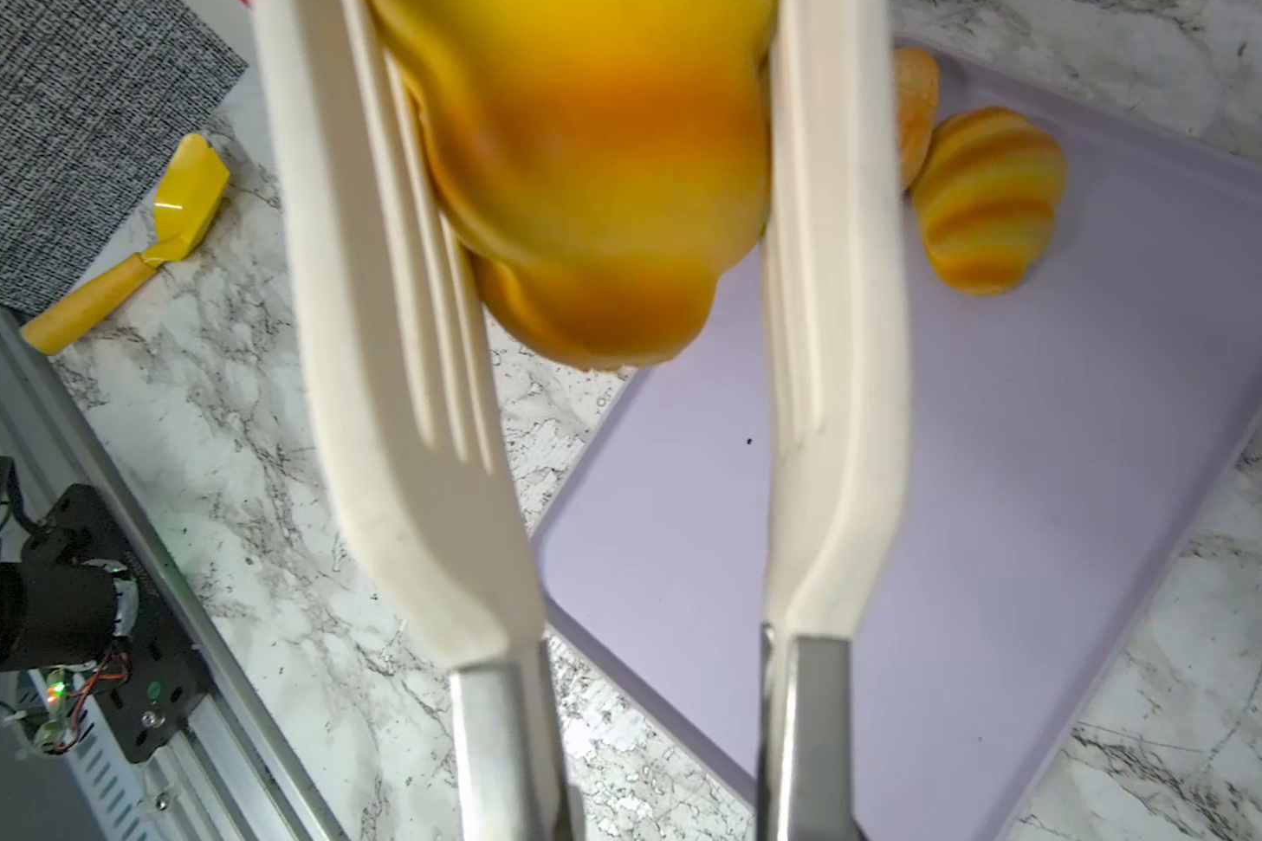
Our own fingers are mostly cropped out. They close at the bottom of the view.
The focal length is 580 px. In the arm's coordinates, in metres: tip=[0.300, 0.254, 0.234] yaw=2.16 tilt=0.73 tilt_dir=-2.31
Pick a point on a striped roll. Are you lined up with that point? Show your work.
Striped roll: pixel (990, 202)
Going straight down, the gripper lands at: (771, 685)
Error right in the image ≈ 0.113 m
Error up in the image ≈ 0.212 m
Image right, in the arm's axes = (cos(yaw), sin(yaw)) = (cos(2.16), sin(2.16)) = (-0.556, 0.831)
Image up, in the arm's axes = (-sin(yaw), cos(yaw)) = (-0.831, -0.556)
Move = error right * image right + error up * image up = 0.113 * (-0.556, 0.831) + 0.212 * (-0.831, -0.556) = (-0.239, -0.024) m
Goal = tip + move = (0.300, 0.254) + (-0.239, -0.024) = (0.061, 0.230) m
Distance to move = sqrt((-0.239)^2 + (-0.024)^2) = 0.240 m
Lined up (within 0.02 m)? 0.240 >= 0.02, so no
